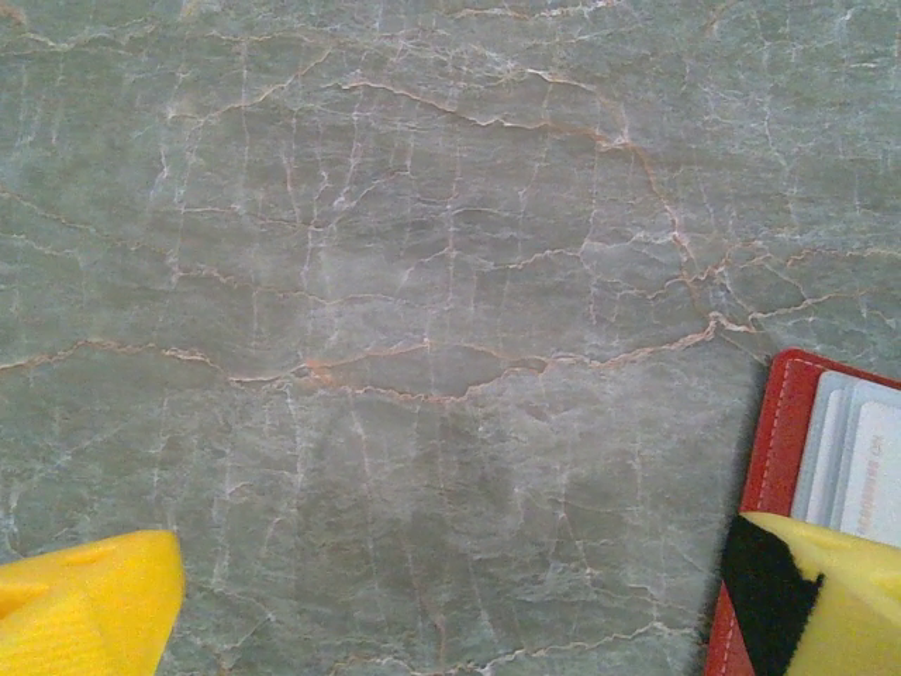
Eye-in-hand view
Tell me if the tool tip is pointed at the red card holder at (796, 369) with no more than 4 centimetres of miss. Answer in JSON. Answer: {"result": false}
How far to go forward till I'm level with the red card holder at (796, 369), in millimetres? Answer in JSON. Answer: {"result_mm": 78}
